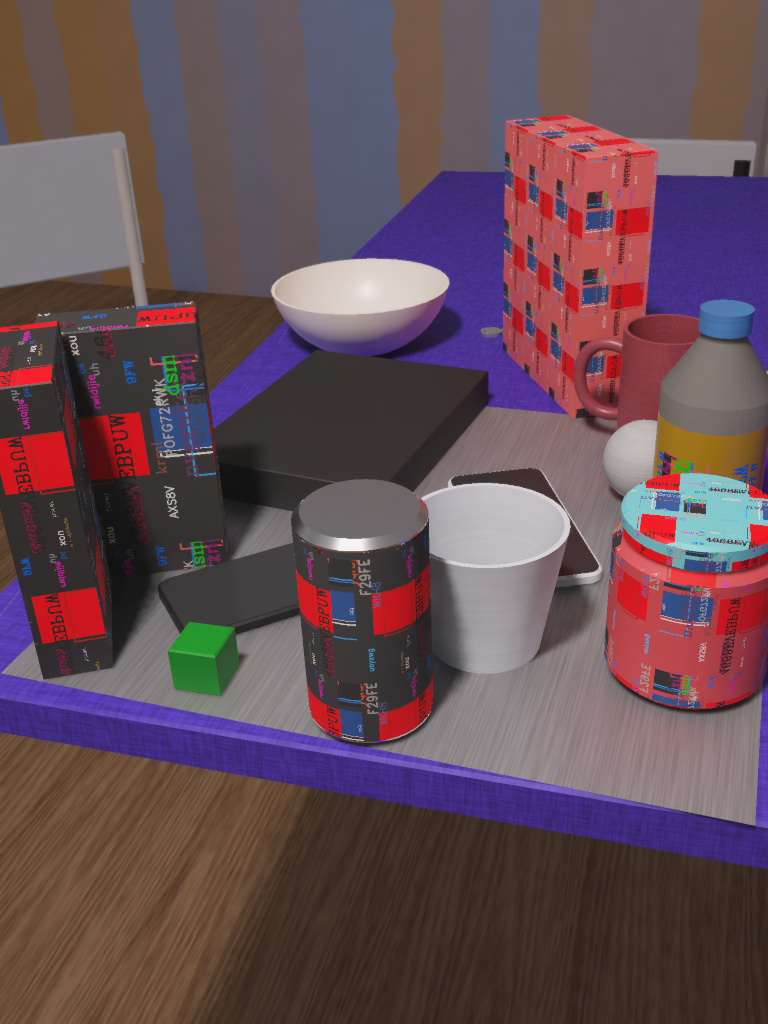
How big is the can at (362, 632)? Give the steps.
Real size ≈ 13.3 cm
Endpoints: (358, 479), (366, 743)
Size in pixels = √((366 − 358)² + (743 − 479)²) = 264 px
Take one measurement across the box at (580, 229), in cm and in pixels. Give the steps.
Real size ≈ 24.2 cm
Endpoints: (578, 417), (582, 121)
Size in pixels = √((582 − 578)² + (417 − 121)²) = 296 px
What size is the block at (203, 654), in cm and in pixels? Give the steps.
Real size ≈ 3.7 cm
Endpoints: (199, 692), (208, 624)
Size in pixels = √((208 − 199)² + (692 − 624)²) = 69 px
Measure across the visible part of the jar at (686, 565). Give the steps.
Real size ≈ 12.3 cm
Endpoints: (686, 473), (686, 708)
Size in pixels = 708 − 473 = 235 px
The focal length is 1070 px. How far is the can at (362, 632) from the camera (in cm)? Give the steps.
Distance = focal length × real size ÷ size in pixels = 1070 × 13.3 ÷ 264 = 53.9 cm
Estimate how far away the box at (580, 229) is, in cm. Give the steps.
Distance = focal length × real size ÷ size in pixels = 1070 × 24.2 ÷ 296 = 87.5 cm
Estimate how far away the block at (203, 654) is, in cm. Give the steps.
Distance = focal length × real size ÷ size in pixels = 1070 × 3.7 ÷ 69 = 57.4 cm
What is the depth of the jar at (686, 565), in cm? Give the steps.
Distance = focal length × real size ÷ size in pixels = 1070 × 12.3 ÷ 235 = 56.0 cm
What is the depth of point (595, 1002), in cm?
137.7
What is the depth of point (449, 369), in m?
0.896
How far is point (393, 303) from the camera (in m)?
1.082
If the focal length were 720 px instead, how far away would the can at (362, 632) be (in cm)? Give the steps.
Distance = focal length × real size ÷ size in pixels = 720 × 13.3 ÷ 264 = 36.3 cm
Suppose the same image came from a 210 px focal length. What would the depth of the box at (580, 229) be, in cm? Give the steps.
Distance = focal length × real size ÷ size in pixels = 210 × 24.2 ÷ 296 = 17.2 cm
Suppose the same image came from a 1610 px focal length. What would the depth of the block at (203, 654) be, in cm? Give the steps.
Distance = focal length × real size ÷ size in pixels = 1610 × 3.7 ÷ 69 = 86.3 cm
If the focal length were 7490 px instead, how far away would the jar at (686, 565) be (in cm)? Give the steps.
Distance = focal length × real size ÷ size in pixels = 7490 × 12.3 ÷ 235 = 392.0 cm
